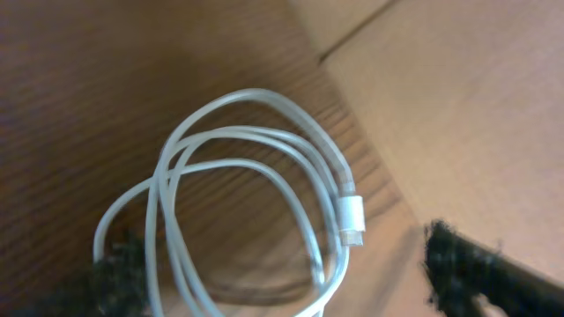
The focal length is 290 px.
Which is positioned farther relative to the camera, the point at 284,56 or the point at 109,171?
the point at 284,56

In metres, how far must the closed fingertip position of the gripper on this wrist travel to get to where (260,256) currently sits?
0.03

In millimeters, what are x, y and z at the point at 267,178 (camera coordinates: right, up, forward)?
(-6, -10, 134)

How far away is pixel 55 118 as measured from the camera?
10.2cm

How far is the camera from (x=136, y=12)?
0.400 feet

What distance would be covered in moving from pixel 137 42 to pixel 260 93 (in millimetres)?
57

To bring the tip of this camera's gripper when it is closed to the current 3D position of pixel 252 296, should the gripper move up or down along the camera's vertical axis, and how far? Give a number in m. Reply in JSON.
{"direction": "down", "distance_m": 0.024}

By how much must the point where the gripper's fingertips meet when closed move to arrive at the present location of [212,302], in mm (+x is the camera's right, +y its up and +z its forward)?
(-26, -22, 17)

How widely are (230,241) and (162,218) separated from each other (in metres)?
0.03

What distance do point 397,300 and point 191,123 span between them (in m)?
0.14

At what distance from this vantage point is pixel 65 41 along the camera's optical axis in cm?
10.8

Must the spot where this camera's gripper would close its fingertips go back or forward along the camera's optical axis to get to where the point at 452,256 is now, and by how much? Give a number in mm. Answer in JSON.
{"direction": "back", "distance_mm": 20}

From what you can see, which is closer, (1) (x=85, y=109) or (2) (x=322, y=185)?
(1) (x=85, y=109)

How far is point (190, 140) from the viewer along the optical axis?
0.387 ft

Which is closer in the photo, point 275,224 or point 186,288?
point 186,288

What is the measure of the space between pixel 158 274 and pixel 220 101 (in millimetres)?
75

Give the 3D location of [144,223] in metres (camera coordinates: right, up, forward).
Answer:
(-0.051, -0.025, 0.108)

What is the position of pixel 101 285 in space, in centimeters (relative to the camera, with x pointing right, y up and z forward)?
(-4.4, -3.2, 7.0)

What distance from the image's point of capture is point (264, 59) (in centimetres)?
14.7

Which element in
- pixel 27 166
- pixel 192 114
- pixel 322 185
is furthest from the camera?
pixel 322 185

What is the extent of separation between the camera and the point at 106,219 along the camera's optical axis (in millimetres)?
102

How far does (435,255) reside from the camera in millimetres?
80

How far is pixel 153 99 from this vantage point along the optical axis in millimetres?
118

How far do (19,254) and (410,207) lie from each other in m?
0.18

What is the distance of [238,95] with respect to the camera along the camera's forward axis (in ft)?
0.44

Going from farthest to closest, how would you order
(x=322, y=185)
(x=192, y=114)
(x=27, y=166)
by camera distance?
(x=322, y=185) > (x=192, y=114) > (x=27, y=166)

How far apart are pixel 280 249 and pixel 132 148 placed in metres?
0.08
